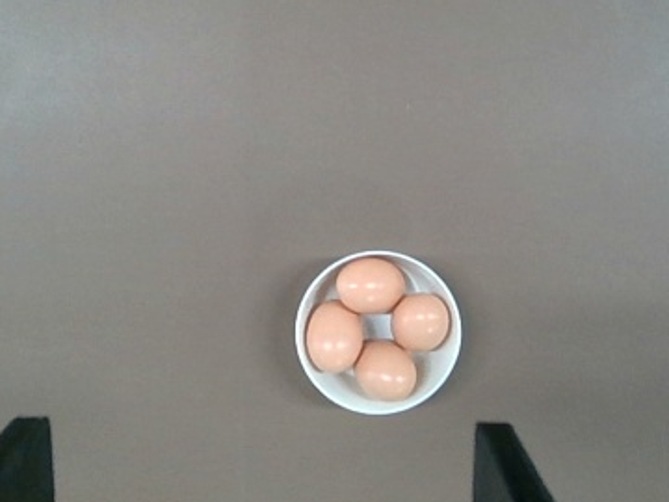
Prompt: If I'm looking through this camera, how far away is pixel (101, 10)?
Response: 0.542 m

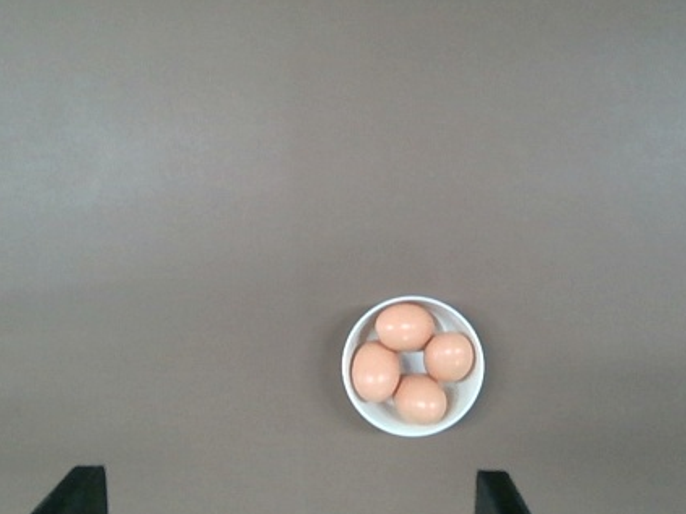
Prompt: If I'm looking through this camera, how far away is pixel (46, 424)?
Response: 0.599 m

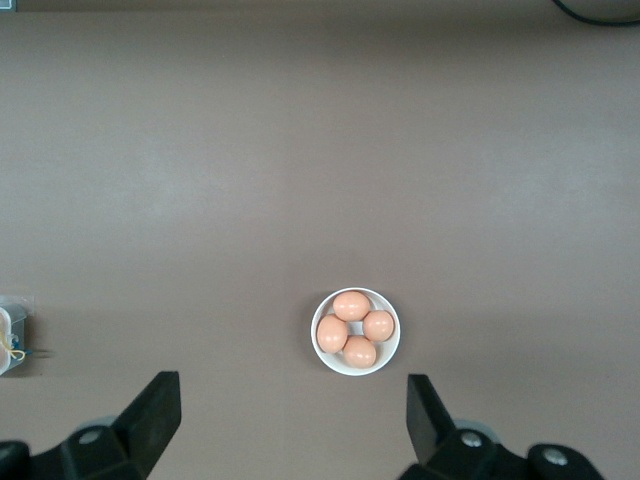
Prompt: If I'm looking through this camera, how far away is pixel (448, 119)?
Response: 0.559 m

